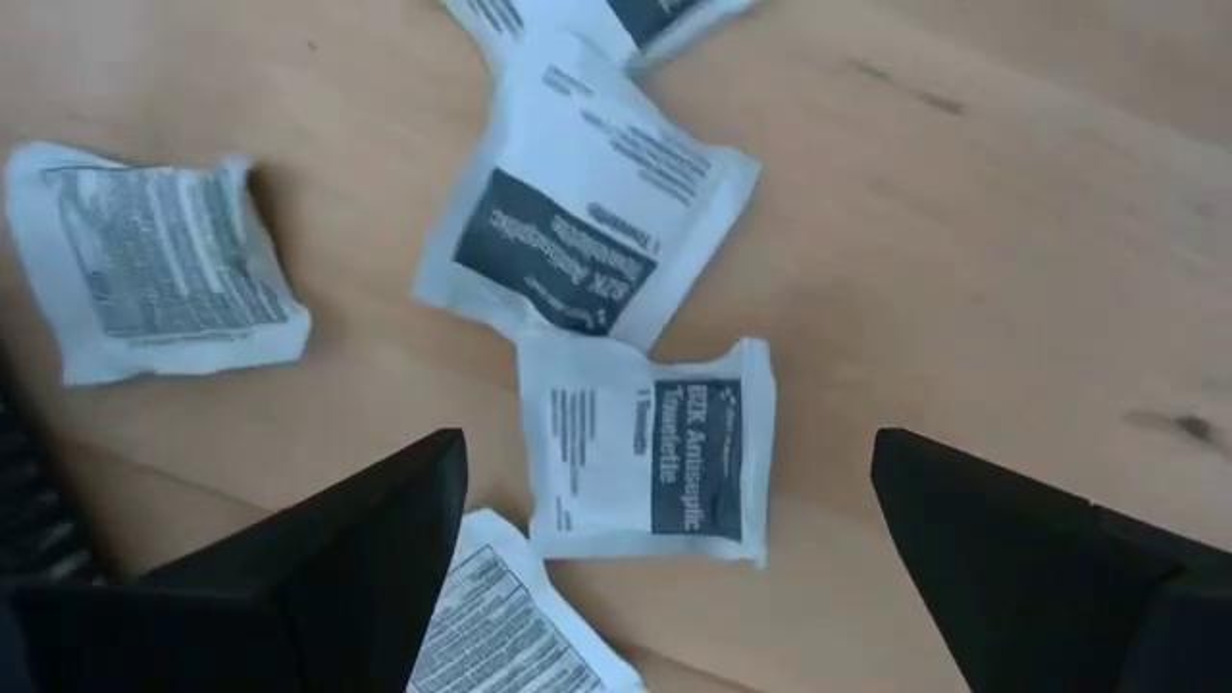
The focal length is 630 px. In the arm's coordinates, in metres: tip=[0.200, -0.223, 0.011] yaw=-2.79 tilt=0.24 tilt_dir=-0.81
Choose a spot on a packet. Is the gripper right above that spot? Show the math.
Packet: pixel (164, 299)
Where the gripper would land: (679, 433)
Offset right in the image ≈ -0.103 m
Offset up in the image ≈ 0.027 m
Image right, in the arm's axes = (cos(yaw), sin(yaw)) = (cos(-2.79), sin(-2.79)) = (-0.939, -0.344)
Image up, in the arm's axes = (-sin(yaw), cos(yaw)) = (0.344, -0.939)
Move = offset right × image right + offset up × image up = -0.103 × (-0.939, -0.344) + 0.027 × (0.344, -0.939) = (0.106, 0.010) m
Target = tip + move = (0.200, -0.223) + (0.106, 0.010) = (0.306, -0.213) m
Length of the move = √(0.106² + 0.010²) = 0.106 m
Lined up (within 0.02 m)? 0.106 ≥ 0.02, so no
